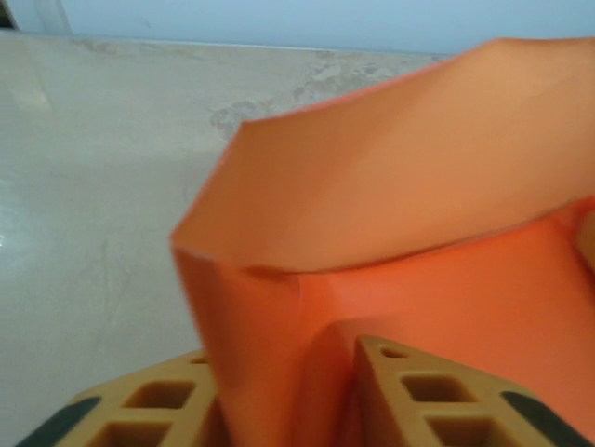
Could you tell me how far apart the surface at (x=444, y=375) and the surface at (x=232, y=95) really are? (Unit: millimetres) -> Taking depth into account, the surface at (x=444, y=375) and the surface at (x=232, y=95) are 380 mm apart.
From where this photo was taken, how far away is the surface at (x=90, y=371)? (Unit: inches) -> Measured from the camera, the surface at (x=90, y=371) is 8.6 in away.
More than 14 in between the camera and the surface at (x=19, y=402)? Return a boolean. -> false
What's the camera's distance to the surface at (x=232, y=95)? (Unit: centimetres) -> Relative to the camera, the surface at (x=232, y=95) sits at a depth of 39.7 cm.
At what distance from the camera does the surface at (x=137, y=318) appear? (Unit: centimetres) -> Along the camera's viewing axis, the surface at (x=137, y=318) is 24.2 cm out.
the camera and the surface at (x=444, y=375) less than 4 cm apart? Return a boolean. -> false
